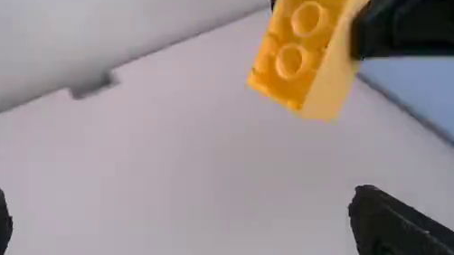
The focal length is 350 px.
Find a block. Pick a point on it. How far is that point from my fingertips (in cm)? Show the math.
Where the fingertips would meet: pixel (181, 206), depth ~ 9.5 cm
Block: pixel (303, 68), depth ~ 11.7 cm
Forward = object depth - fingertip depth = 11.7 - 9.5 = 2.2 cm
Right of the fingertips ~ 4.1 cm
Down from the fingertips ~ -3.8 cm
Straight-line distance = sqrt(forward**2 + right**2 + down**2) = sqrt(2.2**2 + 4.1**2 + (-3.8)**2) = 6.0 cm
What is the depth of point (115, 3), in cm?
47.3
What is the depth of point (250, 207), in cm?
38.8
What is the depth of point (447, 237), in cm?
6.5
